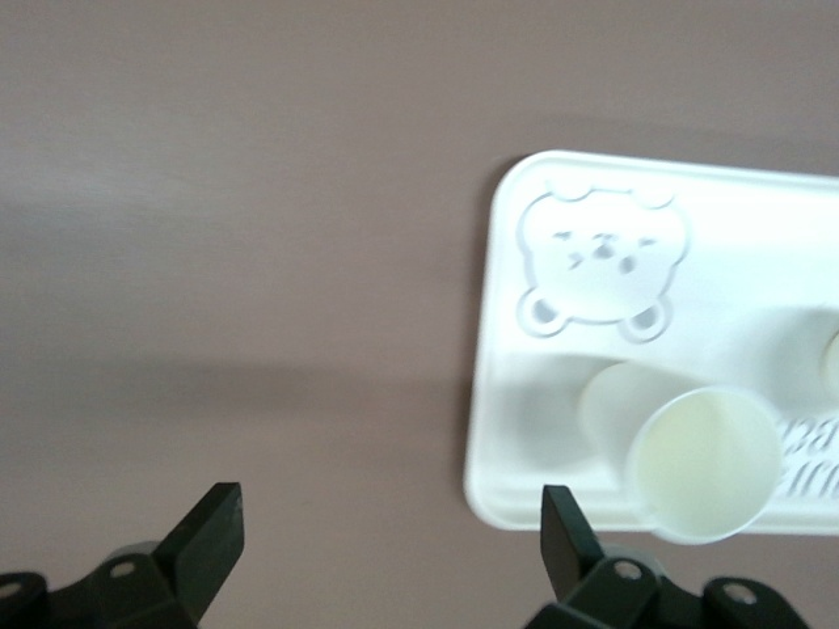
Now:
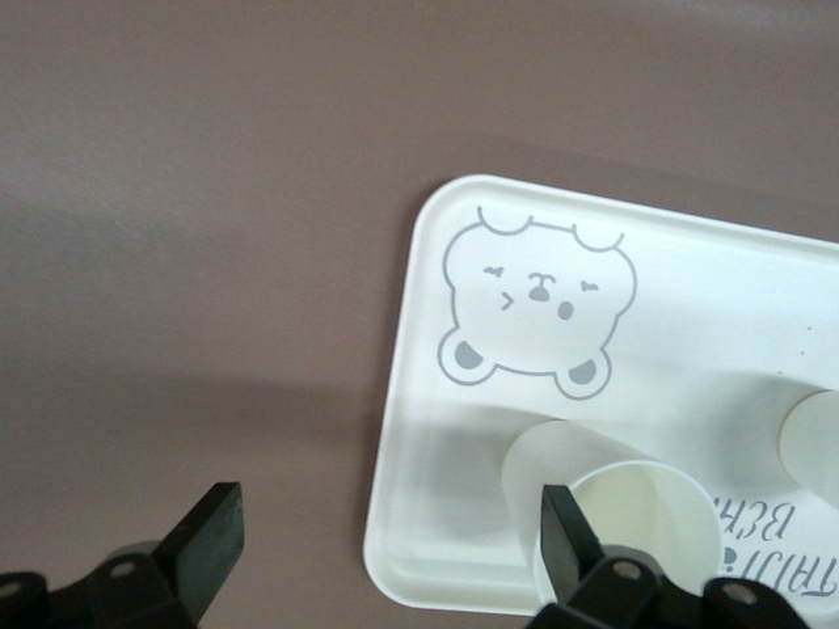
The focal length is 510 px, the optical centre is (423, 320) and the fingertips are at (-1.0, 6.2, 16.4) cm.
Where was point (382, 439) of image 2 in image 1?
[473, 391]
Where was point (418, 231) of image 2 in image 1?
[496, 206]
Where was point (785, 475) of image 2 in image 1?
[829, 395]
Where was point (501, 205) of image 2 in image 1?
[566, 175]
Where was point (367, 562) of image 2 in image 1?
[469, 497]
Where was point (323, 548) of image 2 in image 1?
[430, 487]
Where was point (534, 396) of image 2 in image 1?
[603, 342]
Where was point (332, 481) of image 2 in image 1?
[432, 430]
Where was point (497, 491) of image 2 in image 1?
[578, 427]
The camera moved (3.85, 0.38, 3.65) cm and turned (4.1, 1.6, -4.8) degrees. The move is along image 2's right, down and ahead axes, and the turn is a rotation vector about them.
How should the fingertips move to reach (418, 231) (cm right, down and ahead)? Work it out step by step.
In image 1: (496, 206)
Lens distortion: small
With the camera's turn undone = (496, 206) rotated by (-4.1, -1.6, 4.8) degrees = (488, 250)
Shift in x = 488 − 418 = 70 px
Pixels from centre = 488 − 423 = 65 px
Depth = (focal length × move right − pixels from centre × move ahead) / shift = (510 × 3.85 − 65 × 3.65) / 70 = (1963.5 − 237.25) / 70 = 1726.25 / 70 = 24.7 cm
Right of the camera = (x − centre x) × depth / focal length = (418 − 423) × 24.7 / 510 = -0.2 cm
Down from the camera = (y − centre y) × depth / focal length = (231 − 320) × 24.7 / 510 = -4.3 cm
Offset = (right, down, depth) − fingertips = (-0.2, -4.3, 24.7) − (-1.0, 6.2, 16.4) = (0.8, -10.5, 8.3) cm
Is that point where the fingertips would close? no
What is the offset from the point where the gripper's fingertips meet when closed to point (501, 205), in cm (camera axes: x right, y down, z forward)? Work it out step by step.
In image 1: (566, 175)
Lens distortion: small
With the camera's turn undone = (566, 175) rotated by (-4.1, -1.6, 4.8) degrees = (558, 226)
Shift in x = 558 − 501 = 57 px
Pixels from centre = 558 − 423 = 135 px
Depth = (focal length × move right − pixels from centre × move ahead) / shift = (510 × 3.85 − 135 × 3.65) / 57 = (1963.5 − 492.75) / 57 = 1470.75 / 57 = 25.8 cm
Right of the camera = (x − centre x) × depth / focal length = (501 − 423) × 25.8 / 510 = 3.9 cm
Down from the camera = (y − centre y) × depth / focal length = (205 − 320) × 25.8 / 510 = -5.8 cm
Offset = (right, down, depth) − fingertips = (3.9, -5.8, 25.8) − (-1.0, 6.2, 16.4) = (4.9, -12.0, 9.4) cm
Is that point where the fingertips would close? no
